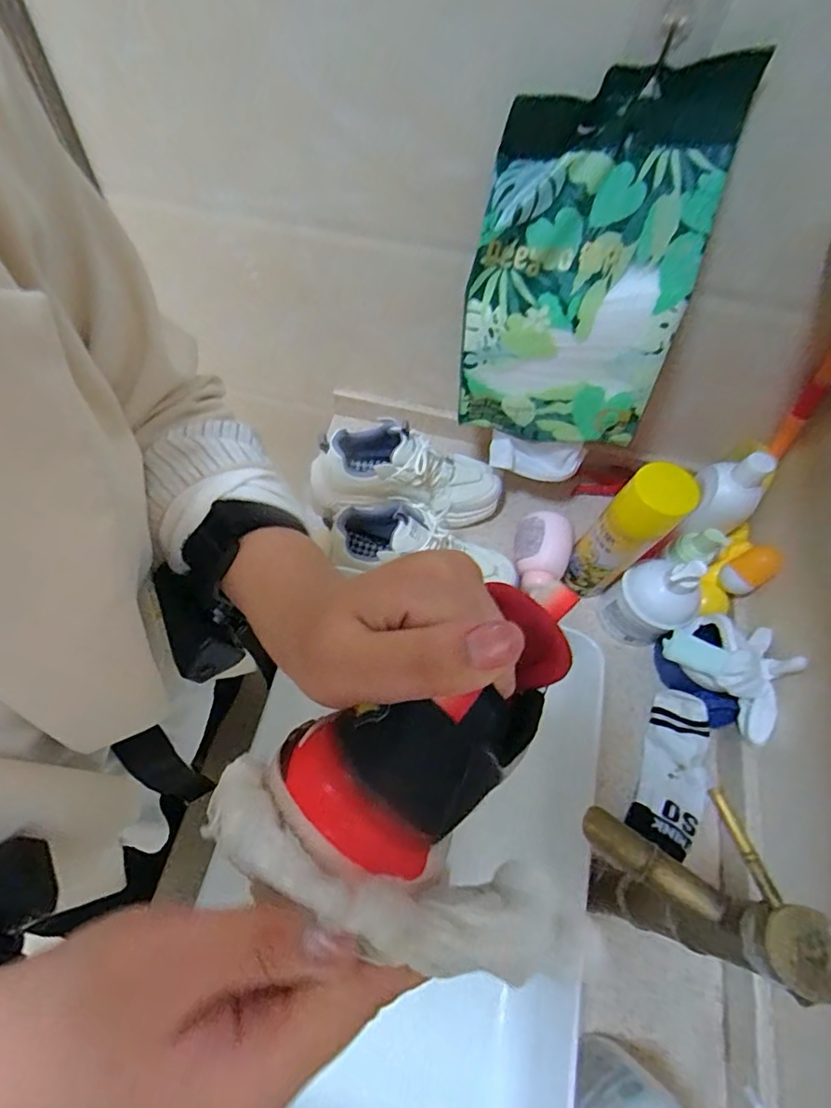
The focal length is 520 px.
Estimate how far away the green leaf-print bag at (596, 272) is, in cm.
51.0
